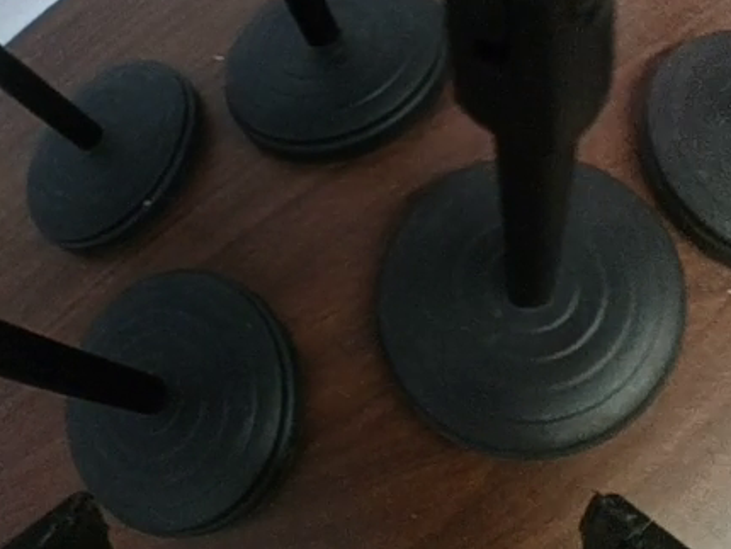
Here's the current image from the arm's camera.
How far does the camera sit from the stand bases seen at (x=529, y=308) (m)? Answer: 0.186
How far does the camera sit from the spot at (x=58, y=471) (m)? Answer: 0.234
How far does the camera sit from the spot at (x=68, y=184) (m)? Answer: 0.268
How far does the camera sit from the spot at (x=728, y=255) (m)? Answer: 0.182
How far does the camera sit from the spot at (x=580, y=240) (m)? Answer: 0.190
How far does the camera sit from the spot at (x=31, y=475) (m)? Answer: 0.238
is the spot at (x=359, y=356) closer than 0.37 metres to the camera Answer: yes
